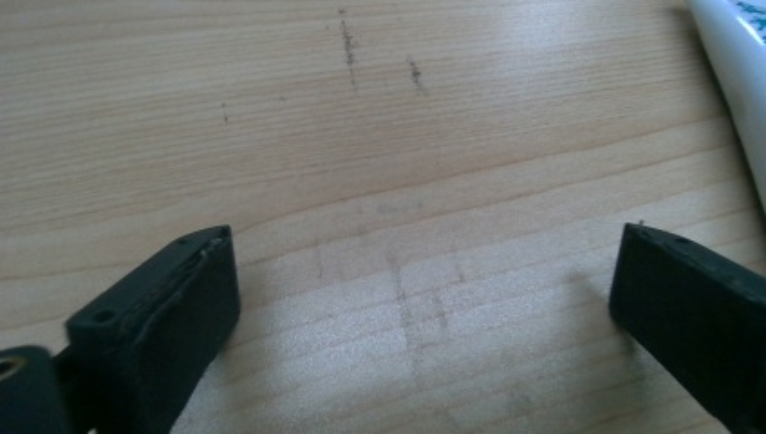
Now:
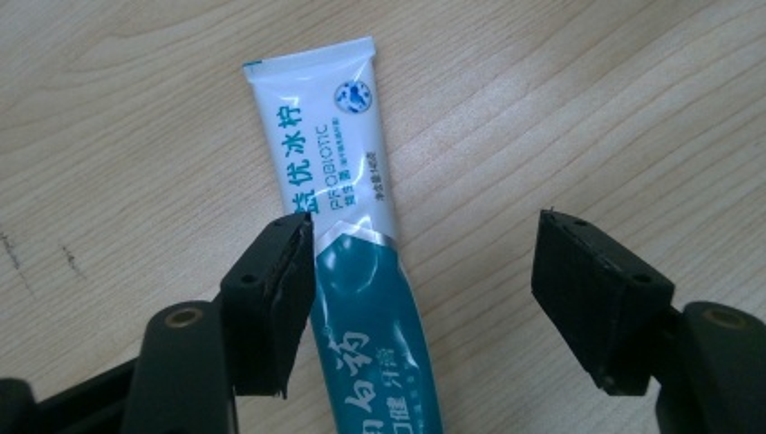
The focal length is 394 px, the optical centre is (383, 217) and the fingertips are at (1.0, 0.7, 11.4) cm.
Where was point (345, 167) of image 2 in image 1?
out of view
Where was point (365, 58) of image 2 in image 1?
out of view
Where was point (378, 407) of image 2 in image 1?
out of view
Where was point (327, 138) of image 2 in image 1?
out of view
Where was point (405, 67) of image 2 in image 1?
out of view
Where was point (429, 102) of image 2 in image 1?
out of view
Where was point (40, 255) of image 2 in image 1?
[381, 62]
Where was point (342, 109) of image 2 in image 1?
out of view
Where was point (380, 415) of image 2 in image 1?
out of view
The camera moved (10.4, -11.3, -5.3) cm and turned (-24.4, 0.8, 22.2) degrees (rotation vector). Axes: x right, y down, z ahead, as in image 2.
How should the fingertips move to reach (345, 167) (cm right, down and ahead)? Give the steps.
In image 1: out of view, so can't triangulate
Depth ≈ 12.6 cm
Right of the camera = (x - centre x) * depth / focal length = (345 - 383) * 12.6 / 394 = -1.2 cm
Down from the camera = (y - centre y) * depth / focal length = (167 - 217) * 12.6 / 394 = -1.6 cm
Offset = (right, down, depth) - fingertips = (-1.2, -1.6, 12.6) - (1.0, 0.7, 11.4) = (-2.2, -2.3, 1.2) cm
Would the fingertips close on that exact spot? no
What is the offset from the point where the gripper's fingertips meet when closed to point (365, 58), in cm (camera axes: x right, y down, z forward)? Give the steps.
In image 1: out of view, so can't triangulate
Depth ≈ 13.4 cm
Right of the camera = (x - centre x) * depth / focal length = (365 - 383) * 13.4 / 394 = -0.6 cm
Down from the camera = (y - centre y) * depth / focal length = (58 - 217) * 13.4 / 394 = -5.4 cm
Offset = (right, down, depth) - fingertips = (-0.6, -5.4, 13.4) - (1.0, 0.7, 11.4) = (-1.6, -6.1, 2.0) cm
Would the fingertips close on that exact spot? no
